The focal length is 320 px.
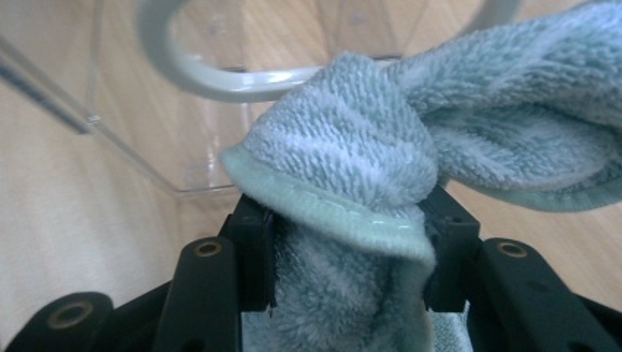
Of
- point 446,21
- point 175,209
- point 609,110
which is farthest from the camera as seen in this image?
point 446,21

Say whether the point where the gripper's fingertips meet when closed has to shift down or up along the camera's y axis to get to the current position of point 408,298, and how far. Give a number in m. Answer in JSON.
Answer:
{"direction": "down", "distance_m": 0.024}

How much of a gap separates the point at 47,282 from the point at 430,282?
0.177 m

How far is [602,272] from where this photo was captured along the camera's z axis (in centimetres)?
17.0

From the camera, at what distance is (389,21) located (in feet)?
0.733

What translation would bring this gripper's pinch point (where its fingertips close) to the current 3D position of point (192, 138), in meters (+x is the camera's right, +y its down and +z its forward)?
(-0.077, -0.028, 0.072)

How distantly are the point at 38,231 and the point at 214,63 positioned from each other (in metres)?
0.134

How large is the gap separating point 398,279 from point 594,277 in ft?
0.521

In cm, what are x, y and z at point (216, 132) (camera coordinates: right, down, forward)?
(-5.5, -2.5, 18.7)

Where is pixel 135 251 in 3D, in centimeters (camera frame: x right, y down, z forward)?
(-8.9, 3.9, 16.1)

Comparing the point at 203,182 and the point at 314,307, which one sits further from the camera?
the point at 203,182

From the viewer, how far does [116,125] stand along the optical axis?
0.185 meters

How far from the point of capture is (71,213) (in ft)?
0.545

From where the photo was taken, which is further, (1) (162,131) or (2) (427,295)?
(1) (162,131)

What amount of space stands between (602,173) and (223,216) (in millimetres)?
151

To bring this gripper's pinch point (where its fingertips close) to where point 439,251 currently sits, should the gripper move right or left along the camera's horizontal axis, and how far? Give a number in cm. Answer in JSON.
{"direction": "right", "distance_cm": 2.1}

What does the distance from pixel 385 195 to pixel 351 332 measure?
0.038 meters

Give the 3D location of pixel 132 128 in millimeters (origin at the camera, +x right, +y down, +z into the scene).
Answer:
(-104, -27, 185)

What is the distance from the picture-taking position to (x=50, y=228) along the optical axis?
16.3 cm

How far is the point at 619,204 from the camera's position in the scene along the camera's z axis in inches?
7.24

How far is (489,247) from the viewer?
0.067 m

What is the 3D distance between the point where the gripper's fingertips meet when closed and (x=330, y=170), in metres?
0.037

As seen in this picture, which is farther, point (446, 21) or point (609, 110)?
point (446, 21)

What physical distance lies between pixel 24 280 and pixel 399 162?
0.186m

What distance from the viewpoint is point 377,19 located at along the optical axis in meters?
0.223

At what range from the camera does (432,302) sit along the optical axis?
0.076 metres

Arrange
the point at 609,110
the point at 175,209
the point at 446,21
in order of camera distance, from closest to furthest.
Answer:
the point at 609,110, the point at 175,209, the point at 446,21
